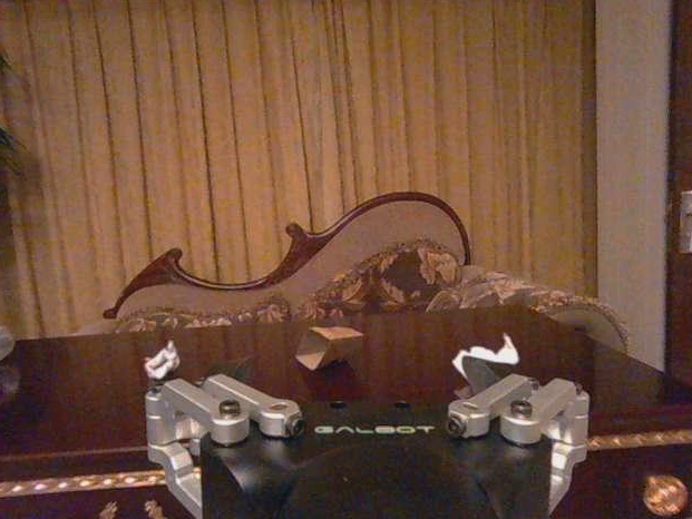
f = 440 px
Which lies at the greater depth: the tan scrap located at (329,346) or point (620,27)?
point (620,27)
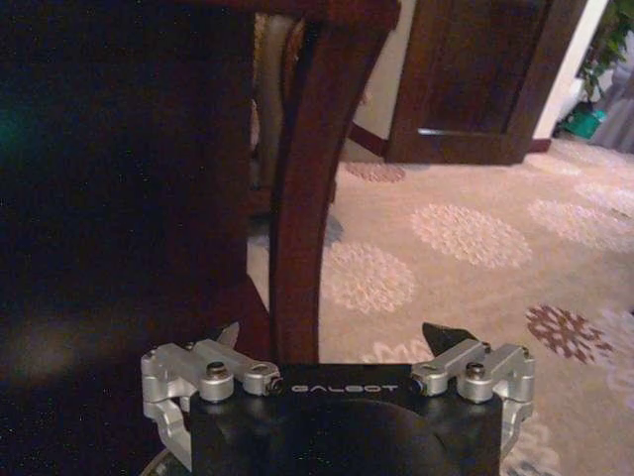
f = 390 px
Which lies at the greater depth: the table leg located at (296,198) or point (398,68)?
point (398,68)
